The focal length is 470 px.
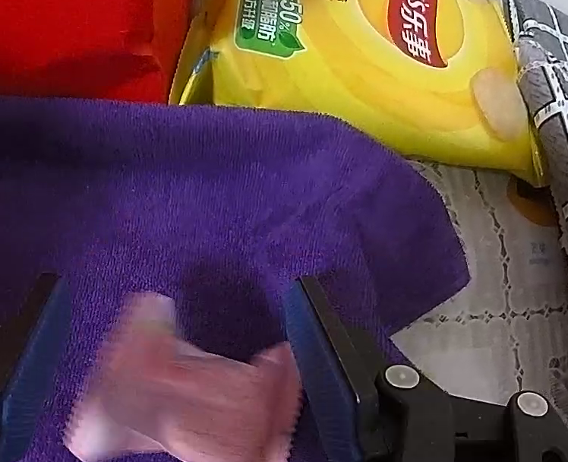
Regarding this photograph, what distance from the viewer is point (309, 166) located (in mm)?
165

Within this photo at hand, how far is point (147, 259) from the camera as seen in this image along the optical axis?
0.551ft

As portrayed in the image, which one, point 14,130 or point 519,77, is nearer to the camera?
point 14,130

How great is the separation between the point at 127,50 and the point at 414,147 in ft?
0.413

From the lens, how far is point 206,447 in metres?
0.136

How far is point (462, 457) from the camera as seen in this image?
0.074 meters

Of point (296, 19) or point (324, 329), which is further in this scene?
point (296, 19)

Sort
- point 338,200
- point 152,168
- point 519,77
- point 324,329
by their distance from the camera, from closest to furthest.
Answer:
point 324,329 < point 338,200 < point 152,168 < point 519,77

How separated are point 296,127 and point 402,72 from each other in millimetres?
60

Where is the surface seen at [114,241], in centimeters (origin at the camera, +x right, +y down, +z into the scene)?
(-6.4, 0.5, 16.9)

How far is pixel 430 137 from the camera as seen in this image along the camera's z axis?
0.195 meters

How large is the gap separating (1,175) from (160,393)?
0.113m

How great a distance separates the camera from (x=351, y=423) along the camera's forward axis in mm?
76

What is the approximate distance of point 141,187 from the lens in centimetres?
17.7

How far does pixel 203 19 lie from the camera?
183mm

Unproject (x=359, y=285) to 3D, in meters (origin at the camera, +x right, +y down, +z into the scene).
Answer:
(0.024, 0.017, 0.144)

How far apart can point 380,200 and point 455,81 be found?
0.083 m
